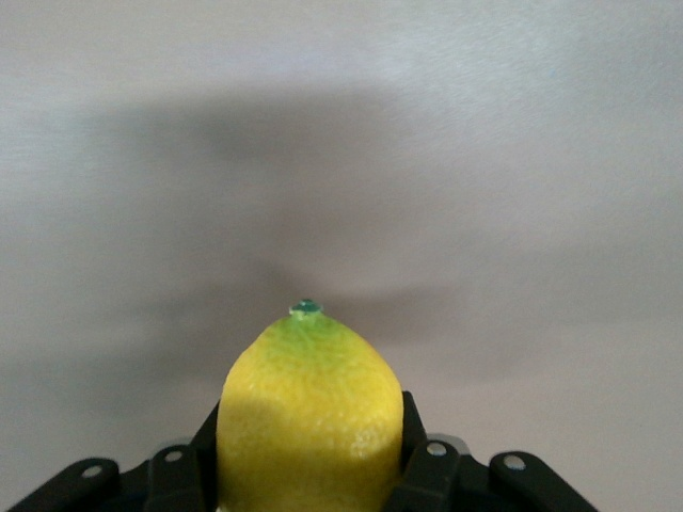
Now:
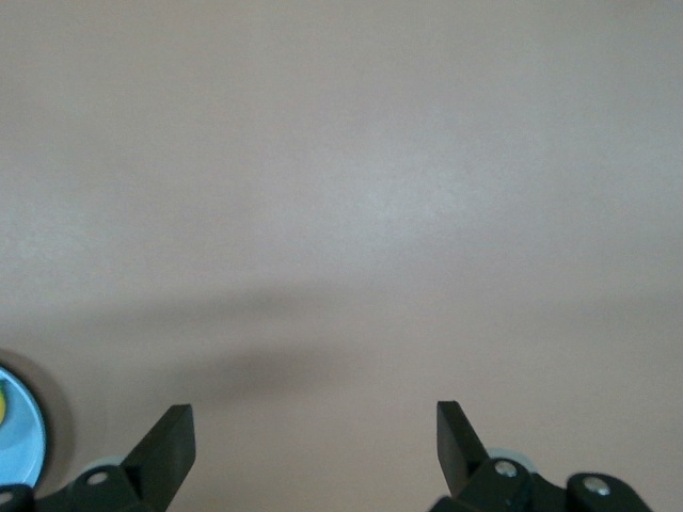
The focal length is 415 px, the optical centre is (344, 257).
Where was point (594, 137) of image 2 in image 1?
out of view
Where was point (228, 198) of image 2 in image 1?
[72, 243]
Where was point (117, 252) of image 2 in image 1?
out of view
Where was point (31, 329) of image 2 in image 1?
out of view
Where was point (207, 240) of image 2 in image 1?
[50, 320]
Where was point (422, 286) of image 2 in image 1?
[475, 404]
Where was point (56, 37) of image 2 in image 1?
out of view
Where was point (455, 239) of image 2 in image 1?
[556, 324]
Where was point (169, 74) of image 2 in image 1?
out of view
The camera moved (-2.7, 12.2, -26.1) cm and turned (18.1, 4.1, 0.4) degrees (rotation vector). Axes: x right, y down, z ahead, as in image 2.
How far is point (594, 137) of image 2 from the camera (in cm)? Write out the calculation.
Match in image 1: out of view, so can't triangulate
Depth by eye ≈ 46.3 cm
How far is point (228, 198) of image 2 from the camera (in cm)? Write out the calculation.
Match in image 1: (72, 243)
Lens distortion: small
Without the rotation = (72, 243) rotated by (-18.1, -4.1, -0.4) degrees = (15, 383)
Disparity in x = 15 - 228 = -213 px
Pixels from centre = 15 - 344 = -329 px
Depth = (focal length · move right - pixels from centre · move ahead) / disparity = (415 · (-2.7) - (-329) · (-26.1)) / (-213) = (-1120.5 - 8586.9) / (-213) = -9707.4 / (-213) = 45.6 cm
